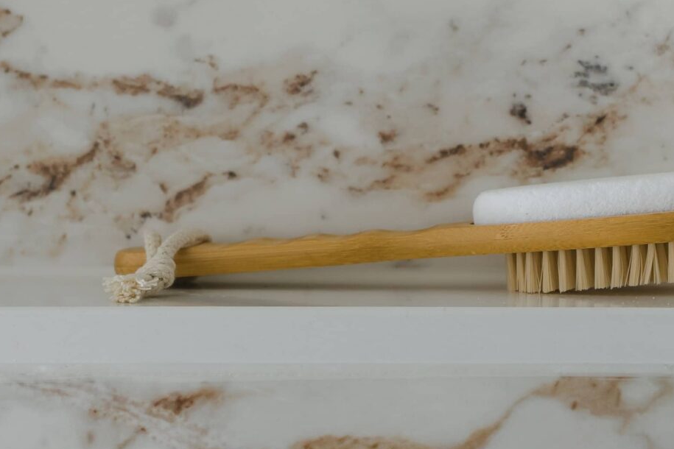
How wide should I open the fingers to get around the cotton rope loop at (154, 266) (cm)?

~2.2 cm

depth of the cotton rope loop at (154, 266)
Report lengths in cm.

~69.1 cm

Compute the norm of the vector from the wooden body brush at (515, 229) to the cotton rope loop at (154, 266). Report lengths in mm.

~144 mm

